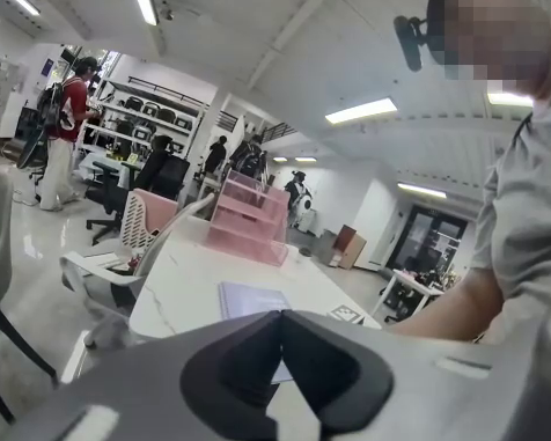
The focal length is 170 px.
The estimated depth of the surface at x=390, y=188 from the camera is 4.35 m.
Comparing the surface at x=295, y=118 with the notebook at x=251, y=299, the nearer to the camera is the notebook at x=251, y=299.
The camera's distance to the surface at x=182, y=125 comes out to 2.64 m.
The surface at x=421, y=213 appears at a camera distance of 4.85 m.
